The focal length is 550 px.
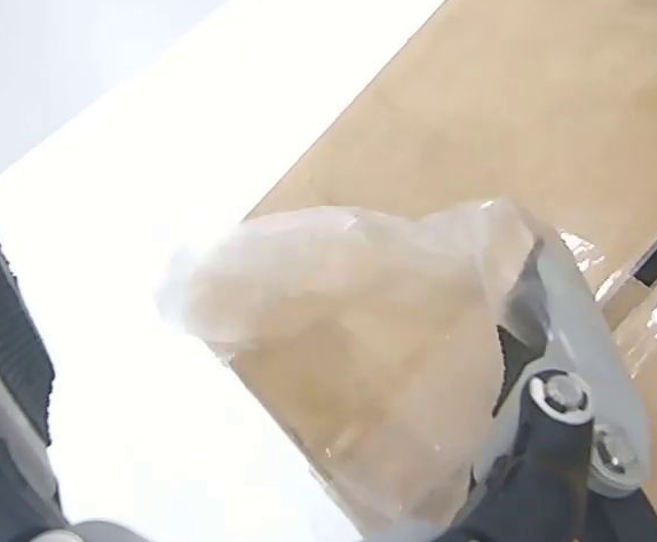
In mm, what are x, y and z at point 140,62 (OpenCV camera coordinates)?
(-484, -540, 1325)

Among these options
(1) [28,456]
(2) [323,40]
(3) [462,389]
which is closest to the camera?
(1) [28,456]

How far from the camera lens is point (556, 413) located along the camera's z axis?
8.7 cm

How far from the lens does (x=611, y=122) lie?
0.197m

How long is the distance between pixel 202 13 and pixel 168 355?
119.4 centimetres

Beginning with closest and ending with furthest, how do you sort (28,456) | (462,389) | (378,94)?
(28,456), (462,389), (378,94)

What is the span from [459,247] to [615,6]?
0.112 meters

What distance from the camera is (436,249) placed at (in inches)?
7.83

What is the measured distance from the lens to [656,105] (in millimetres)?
195

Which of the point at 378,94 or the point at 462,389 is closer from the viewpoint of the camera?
the point at 462,389

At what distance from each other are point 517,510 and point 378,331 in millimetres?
124

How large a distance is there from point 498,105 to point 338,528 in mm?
262

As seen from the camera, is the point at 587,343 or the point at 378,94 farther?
the point at 378,94

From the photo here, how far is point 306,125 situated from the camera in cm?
41.5

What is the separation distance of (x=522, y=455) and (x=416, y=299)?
118 mm

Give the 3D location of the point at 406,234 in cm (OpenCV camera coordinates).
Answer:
(2.8, -1.3, 20.4)

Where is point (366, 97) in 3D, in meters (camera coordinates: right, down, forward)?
(0.016, -0.071, 0.222)

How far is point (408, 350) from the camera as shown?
19.5cm

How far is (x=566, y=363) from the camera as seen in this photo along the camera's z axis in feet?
0.320

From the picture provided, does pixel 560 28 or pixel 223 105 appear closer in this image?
pixel 560 28

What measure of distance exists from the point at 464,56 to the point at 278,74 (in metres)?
0.246

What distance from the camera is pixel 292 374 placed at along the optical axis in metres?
0.202

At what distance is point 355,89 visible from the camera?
412mm
